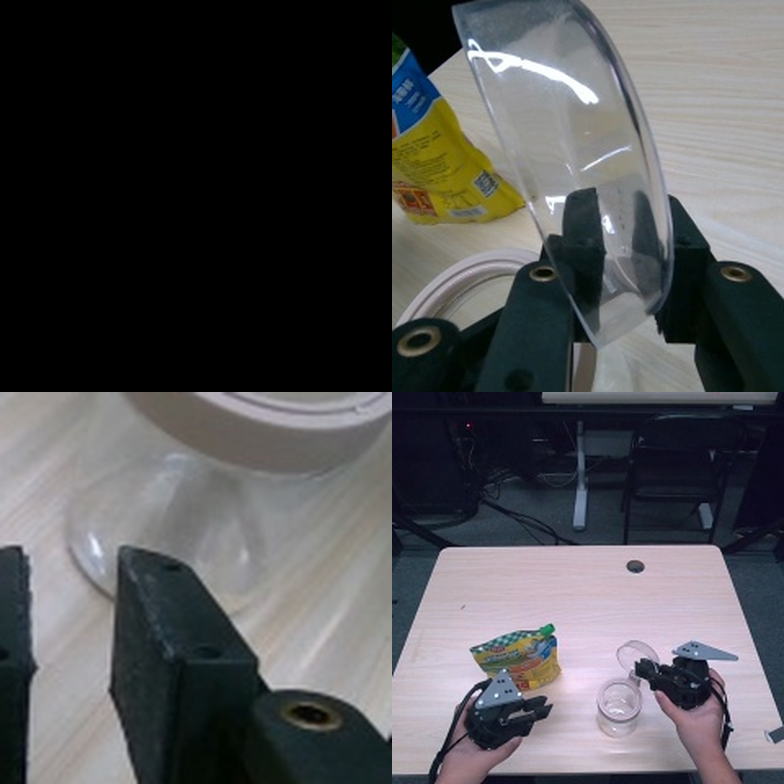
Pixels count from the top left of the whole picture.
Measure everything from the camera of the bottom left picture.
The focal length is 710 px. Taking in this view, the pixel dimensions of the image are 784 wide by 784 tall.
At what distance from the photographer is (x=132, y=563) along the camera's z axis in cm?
10.6

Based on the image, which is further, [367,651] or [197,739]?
[367,651]

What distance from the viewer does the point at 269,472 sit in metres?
0.207

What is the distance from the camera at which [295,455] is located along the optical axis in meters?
0.199

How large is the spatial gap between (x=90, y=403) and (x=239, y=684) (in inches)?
9.56

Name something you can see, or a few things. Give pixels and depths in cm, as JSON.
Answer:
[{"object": "jar", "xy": [220, 465], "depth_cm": 20.7}]

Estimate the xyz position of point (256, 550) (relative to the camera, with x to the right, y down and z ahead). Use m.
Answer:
(0.019, -0.013, 0.253)

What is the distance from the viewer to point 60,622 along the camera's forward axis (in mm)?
238

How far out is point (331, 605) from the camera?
0.280 m

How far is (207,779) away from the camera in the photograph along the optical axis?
0.276ft

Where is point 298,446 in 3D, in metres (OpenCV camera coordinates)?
(0.025, -0.036, 0.194)

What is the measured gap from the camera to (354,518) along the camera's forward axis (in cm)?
31.0

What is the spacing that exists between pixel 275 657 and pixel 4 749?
0.185 metres

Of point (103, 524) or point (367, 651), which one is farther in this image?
point (367, 651)

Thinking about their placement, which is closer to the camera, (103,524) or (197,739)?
(197,739)

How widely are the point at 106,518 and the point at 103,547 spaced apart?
0.038 feet

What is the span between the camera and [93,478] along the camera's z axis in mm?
234

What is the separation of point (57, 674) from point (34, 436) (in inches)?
4.24
